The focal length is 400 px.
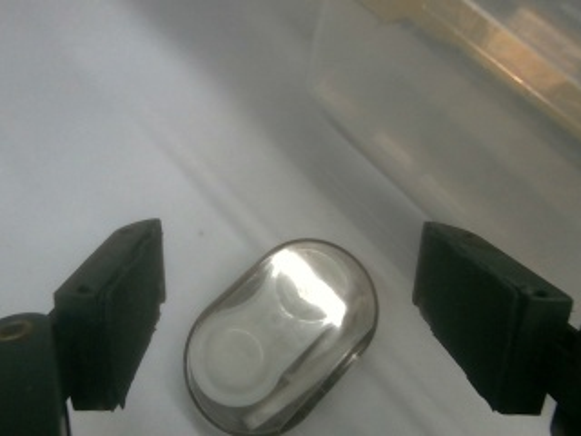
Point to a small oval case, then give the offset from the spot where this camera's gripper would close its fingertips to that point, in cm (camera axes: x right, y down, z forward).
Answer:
(282, 333), offset (-0.1, 2.6, -0.1)

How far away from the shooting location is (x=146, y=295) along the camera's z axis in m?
0.083

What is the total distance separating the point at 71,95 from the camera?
0.151 m

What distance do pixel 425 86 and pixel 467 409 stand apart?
0.424 ft

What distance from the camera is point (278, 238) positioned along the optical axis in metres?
0.142

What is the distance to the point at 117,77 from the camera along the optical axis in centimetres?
15.8

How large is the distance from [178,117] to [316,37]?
0.249 ft

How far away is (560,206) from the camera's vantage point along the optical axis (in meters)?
0.167

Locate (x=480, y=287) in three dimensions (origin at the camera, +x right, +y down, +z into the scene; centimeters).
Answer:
(3.6, 1.3, 7.8)

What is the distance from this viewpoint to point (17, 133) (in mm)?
142

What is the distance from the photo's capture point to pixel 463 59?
19.0 centimetres

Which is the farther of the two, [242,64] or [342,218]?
[242,64]

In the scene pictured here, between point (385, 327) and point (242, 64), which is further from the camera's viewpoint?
point (242, 64)

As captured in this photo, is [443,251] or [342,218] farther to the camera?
[342,218]

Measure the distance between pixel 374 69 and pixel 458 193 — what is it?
2.58 inches

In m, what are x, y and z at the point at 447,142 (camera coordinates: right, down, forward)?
(0.065, -0.031, 0.170)

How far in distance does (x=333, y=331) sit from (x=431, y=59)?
13.8 cm

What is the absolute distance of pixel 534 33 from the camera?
8.08 inches
